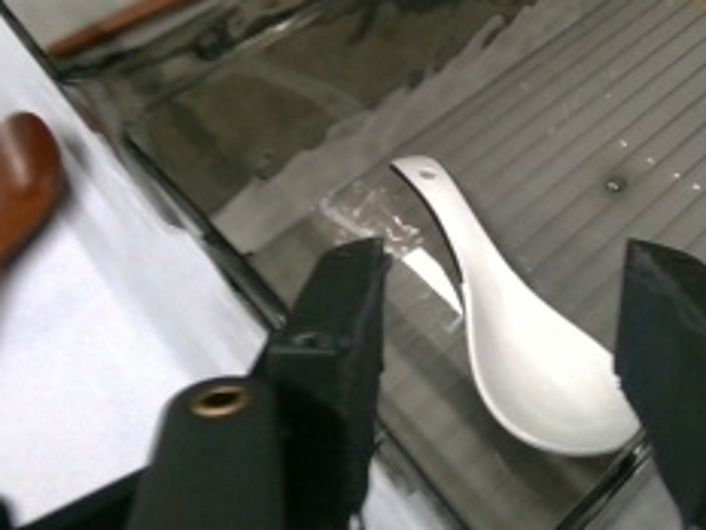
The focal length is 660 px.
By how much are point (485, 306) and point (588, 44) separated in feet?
0.457

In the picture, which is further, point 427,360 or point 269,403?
point 427,360

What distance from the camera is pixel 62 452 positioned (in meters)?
0.222

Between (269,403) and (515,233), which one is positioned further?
(515,233)

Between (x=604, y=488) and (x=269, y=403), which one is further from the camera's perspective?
(x=604, y=488)

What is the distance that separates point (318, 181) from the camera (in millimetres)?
262

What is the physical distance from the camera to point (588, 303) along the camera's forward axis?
0.208 metres

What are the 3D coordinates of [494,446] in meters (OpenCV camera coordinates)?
(0.041, 0.053, 0.190)

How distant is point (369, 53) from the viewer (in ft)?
0.835

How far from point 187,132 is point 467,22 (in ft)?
0.410

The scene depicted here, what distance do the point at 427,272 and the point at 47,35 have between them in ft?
0.718

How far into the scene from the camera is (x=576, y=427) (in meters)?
0.184

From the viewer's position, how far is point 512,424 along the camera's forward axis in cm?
18.6

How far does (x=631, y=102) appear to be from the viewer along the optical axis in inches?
9.91

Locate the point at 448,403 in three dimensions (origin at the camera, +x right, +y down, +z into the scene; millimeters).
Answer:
(30, 42, 201)

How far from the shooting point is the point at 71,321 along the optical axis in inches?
9.86

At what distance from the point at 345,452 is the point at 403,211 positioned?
6.99 inches

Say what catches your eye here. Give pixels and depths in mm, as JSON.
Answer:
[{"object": "white spoon", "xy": [509, 318], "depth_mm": 210}]
